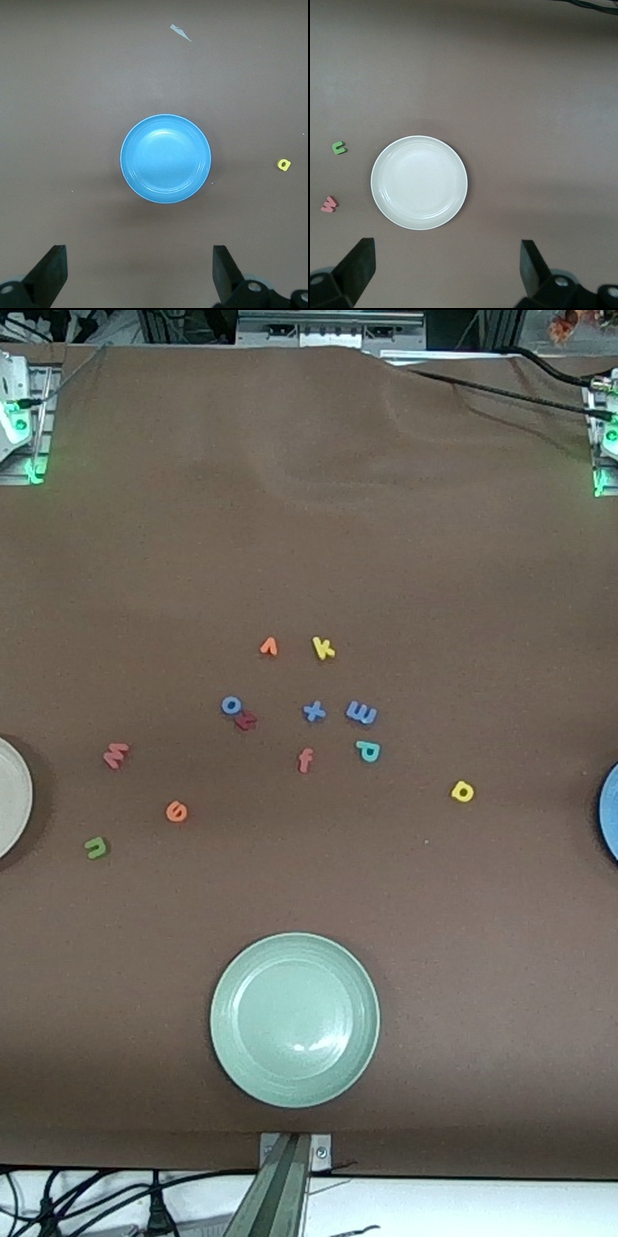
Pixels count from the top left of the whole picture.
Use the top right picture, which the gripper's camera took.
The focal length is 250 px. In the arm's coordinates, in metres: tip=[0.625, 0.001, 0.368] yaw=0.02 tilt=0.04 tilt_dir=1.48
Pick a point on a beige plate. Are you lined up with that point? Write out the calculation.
Beige plate: at (419, 182)
Spot straight below the gripper: (458, 170)
Error right in the picture ≈ -0.085 m
Error up in the picture ≈ -0.025 m
Picture right, in the arm's axes = (cos(yaw), sin(yaw)) = (cos(0.02), sin(0.02)) = (1.000, 0.020)
Picture up, in the arm's axes = (-sin(yaw), cos(yaw)) = (-0.020, 1.000)
Move = error right * picture right + error up * picture up = -0.085 * (1.000, 0.020) + (-0.025) * (-0.020, 1.000) = (-0.085, -0.027) m
Target = tip + move = (0.625, 0.001) + (-0.085, -0.027) = (0.540, -0.026) m
Length of the move = sqrt((-0.085)^2 + (-0.027)^2) = 0.089 m
Lined up (within 0.02 m)? 0.089 >= 0.02, so no
